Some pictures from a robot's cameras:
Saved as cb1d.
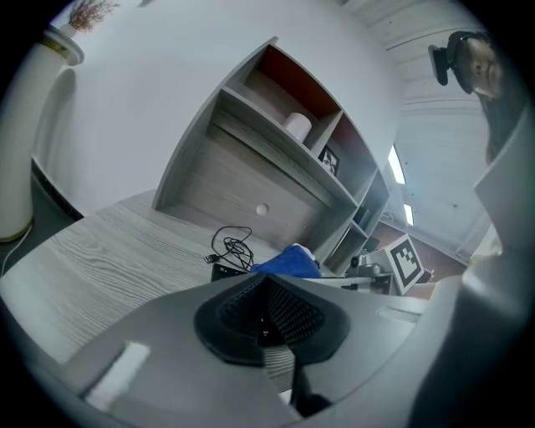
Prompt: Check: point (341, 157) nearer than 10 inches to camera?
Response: No.

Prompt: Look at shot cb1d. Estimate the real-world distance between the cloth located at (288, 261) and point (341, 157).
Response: 22.9 inches.

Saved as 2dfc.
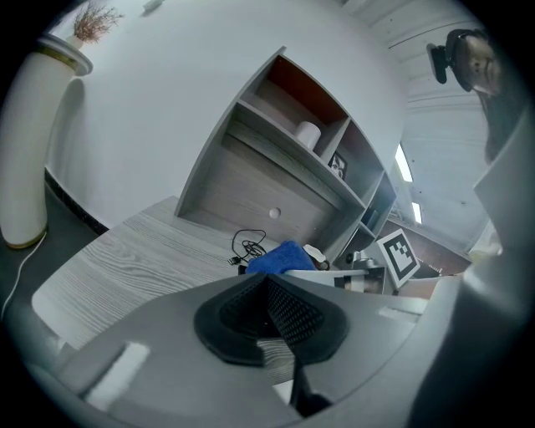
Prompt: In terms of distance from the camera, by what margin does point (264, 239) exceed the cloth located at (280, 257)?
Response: 13.0 inches.

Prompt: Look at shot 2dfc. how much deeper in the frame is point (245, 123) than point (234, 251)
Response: 2.0 inches.

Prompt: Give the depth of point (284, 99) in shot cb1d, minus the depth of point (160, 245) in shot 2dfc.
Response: 7.4 inches.

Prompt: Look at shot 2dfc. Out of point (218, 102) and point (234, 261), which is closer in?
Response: Point (234, 261).

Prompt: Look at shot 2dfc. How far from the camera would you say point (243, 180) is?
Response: 17.5 inches.

